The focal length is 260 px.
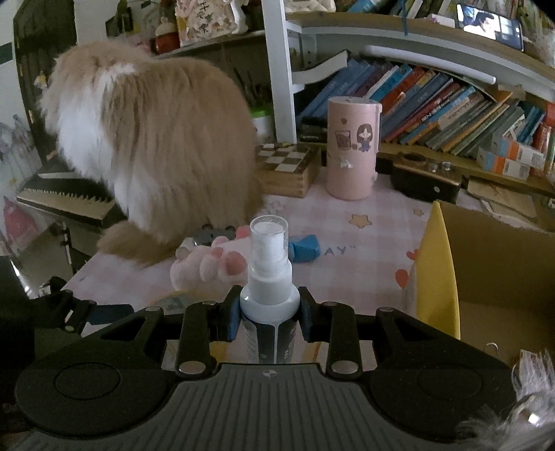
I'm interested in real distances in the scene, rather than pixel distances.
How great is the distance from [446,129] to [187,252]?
574 millimetres

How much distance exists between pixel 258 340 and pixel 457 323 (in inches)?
3.99

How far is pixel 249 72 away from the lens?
0.668 metres

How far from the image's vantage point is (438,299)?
13.6 centimetres

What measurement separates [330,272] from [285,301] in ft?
0.651

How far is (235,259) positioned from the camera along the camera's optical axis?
0.714 feet

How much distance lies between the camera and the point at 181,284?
0.779 ft

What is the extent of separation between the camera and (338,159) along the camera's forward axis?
0.384 meters

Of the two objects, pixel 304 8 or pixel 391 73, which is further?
pixel 391 73

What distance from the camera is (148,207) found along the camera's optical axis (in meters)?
0.307

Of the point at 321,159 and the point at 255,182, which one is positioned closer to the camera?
the point at 255,182

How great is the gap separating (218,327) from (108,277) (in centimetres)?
31.0

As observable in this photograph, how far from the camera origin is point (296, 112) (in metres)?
0.523

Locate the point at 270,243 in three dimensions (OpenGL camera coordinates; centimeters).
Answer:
(0.1, -0.5, -9.8)

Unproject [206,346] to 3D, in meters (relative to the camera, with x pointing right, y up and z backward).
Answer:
(-0.017, -0.032, -0.066)

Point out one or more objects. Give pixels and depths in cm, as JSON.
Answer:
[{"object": "keyboard", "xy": [66, 198], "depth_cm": 55.9}, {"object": "pink cylinder", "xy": [352, 149], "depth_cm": 36.2}, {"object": "open yellow cardboard box", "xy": [486, 278], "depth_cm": 19.7}, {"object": "white spray bottle", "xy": [269, 267], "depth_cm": 10.2}, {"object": "chess box", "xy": [286, 167], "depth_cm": 43.0}]

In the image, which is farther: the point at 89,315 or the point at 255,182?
the point at 255,182

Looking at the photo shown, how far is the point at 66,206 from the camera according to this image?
0.520 meters
